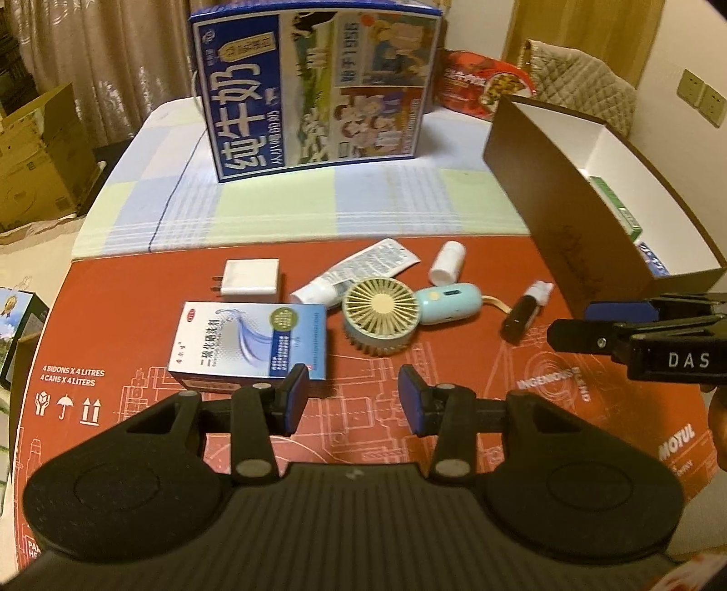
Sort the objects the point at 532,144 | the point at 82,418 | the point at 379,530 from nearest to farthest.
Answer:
the point at 379,530 < the point at 82,418 < the point at 532,144

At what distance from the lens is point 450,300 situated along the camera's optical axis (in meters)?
0.28

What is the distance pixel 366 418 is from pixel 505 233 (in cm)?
28.0

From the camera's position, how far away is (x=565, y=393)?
0.858ft

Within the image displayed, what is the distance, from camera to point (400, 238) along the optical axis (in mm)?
366

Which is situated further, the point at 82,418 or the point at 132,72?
the point at 132,72

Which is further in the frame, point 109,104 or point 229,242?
point 109,104

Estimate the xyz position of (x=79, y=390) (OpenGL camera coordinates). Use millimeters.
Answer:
(-257, -95, -229)

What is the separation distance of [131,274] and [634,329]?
431 millimetres

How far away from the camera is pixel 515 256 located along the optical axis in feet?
1.20

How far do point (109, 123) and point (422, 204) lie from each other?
5.513 ft

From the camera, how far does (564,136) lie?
0.45m

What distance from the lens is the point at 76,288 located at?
29.6 centimetres

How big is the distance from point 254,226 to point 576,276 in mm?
357

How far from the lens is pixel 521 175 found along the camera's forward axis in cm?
38.6

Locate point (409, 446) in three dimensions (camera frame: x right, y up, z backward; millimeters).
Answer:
(42, -119, -235)

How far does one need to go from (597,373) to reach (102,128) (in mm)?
1989

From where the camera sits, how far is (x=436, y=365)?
0.911 ft

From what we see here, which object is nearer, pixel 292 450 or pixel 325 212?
pixel 292 450

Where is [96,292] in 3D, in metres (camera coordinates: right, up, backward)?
(-0.285, -0.005, -0.296)

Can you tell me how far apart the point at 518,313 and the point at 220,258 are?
0.30m

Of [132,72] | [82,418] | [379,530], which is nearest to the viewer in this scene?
[379,530]

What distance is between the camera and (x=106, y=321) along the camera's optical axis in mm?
277
